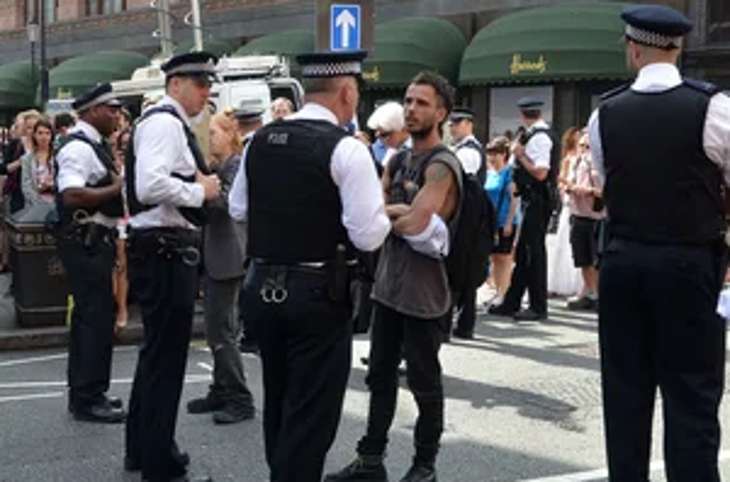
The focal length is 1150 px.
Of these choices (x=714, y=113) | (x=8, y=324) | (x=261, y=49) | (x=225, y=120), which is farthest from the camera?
(x=261, y=49)

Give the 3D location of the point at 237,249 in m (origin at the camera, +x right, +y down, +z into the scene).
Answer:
(-0.85, 0.06, 7.62)

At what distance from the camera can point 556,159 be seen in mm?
23380

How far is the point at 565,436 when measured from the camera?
6.92m

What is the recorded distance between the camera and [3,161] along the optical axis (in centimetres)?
1530

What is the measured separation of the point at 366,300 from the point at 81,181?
3228mm

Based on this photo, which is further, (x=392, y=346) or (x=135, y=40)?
(x=135, y=40)

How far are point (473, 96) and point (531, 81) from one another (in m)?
3.00

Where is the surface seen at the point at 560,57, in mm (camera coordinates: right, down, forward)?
(4015, -3802, 24482)

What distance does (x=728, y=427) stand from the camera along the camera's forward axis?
734 centimetres

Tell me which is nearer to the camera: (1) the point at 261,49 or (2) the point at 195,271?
(2) the point at 195,271

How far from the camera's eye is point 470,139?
10376 millimetres

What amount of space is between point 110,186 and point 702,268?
3664 millimetres

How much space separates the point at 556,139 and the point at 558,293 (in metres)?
12.1

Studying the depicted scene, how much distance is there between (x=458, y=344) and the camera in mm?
10082

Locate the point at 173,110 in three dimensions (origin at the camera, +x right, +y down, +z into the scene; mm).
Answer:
(-964, -658, 5752)

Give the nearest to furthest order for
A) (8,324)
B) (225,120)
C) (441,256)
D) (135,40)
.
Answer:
(441,256), (225,120), (8,324), (135,40)

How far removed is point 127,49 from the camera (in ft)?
125

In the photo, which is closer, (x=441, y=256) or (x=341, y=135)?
(x=341, y=135)

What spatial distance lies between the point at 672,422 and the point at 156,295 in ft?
8.35

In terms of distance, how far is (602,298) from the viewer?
15.5 feet

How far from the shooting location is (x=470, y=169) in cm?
978

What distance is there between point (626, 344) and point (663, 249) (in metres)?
0.42
